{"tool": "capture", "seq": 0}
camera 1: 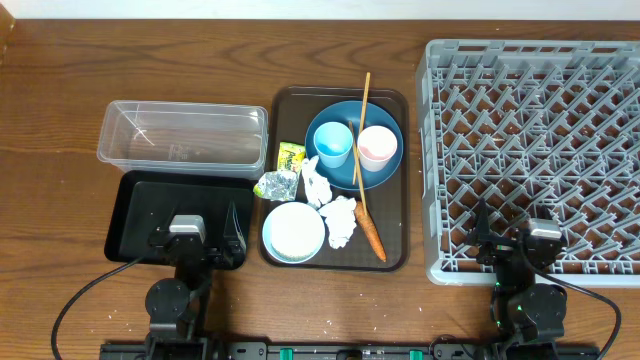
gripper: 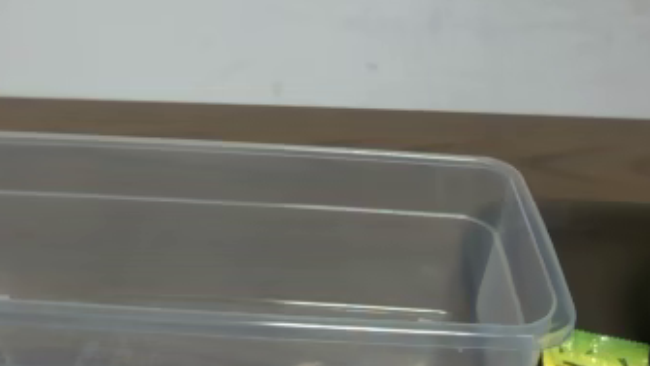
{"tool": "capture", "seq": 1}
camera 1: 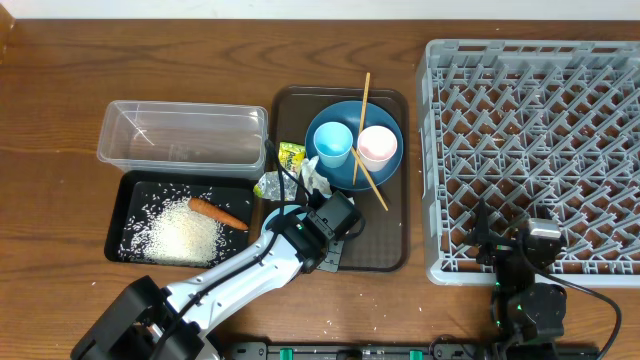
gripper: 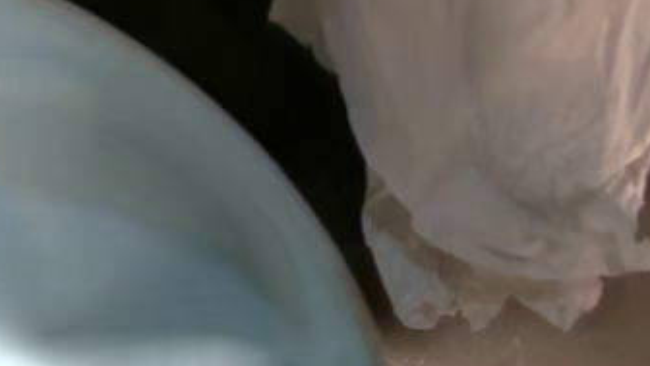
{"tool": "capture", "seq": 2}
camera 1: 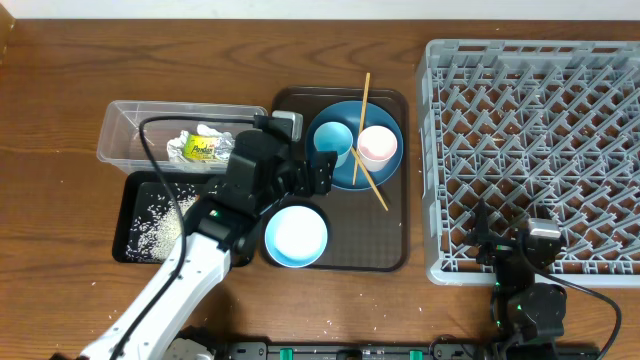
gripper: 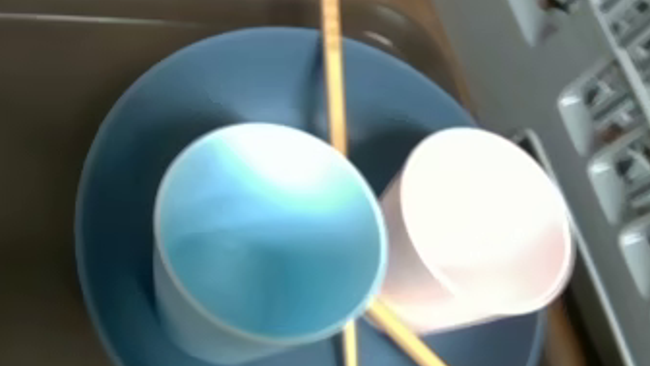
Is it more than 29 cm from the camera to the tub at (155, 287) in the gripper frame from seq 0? yes
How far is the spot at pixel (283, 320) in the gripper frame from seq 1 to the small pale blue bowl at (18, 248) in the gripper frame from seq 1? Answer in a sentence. I get 4.6 cm.
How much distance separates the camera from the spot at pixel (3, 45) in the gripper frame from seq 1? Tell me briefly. 9.6 cm.
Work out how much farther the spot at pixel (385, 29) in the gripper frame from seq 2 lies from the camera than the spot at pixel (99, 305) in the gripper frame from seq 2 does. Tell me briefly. by 16.6 cm
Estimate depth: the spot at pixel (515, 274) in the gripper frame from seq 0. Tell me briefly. Somewhere near 27.2 cm.
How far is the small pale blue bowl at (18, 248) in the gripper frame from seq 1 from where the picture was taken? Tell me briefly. Roughly 10.7 cm.
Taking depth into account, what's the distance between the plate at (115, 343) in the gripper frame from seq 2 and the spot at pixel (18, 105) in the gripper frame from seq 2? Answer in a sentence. The distance is about 13.1 cm.
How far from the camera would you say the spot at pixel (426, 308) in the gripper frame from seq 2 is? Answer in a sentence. The spot at pixel (426, 308) in the gripper frame from seq 2 sits about 24.0 cm away.
